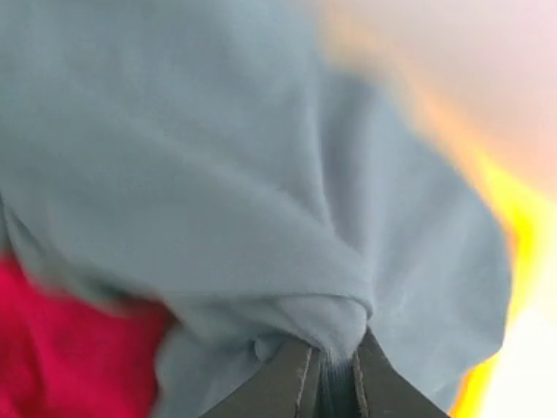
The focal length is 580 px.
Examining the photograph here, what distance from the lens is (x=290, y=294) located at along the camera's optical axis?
0.415 feet

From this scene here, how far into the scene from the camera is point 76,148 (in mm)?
175

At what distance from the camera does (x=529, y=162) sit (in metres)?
0.296

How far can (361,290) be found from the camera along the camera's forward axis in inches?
5.16

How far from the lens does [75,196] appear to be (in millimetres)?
174

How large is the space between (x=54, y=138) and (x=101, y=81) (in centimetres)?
2.2

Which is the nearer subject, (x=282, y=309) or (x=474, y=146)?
(x=282, y=309)

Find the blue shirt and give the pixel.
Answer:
(234, 202)

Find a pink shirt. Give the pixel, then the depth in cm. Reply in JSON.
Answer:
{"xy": [37, 348], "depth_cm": 21.7}

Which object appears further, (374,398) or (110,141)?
(110,141)

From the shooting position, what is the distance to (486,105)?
0.285 metres

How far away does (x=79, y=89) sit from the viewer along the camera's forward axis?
181mm

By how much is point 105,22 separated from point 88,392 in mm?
132

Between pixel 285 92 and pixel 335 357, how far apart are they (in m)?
0.097

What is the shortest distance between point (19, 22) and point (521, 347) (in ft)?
1.067

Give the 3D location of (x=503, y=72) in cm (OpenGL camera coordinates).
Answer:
(10.5, 6.4, -26.4)

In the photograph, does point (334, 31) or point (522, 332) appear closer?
point (334, 31)

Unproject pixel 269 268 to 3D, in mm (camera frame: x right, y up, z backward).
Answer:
(-2, -13, -130)

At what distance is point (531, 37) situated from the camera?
243mm
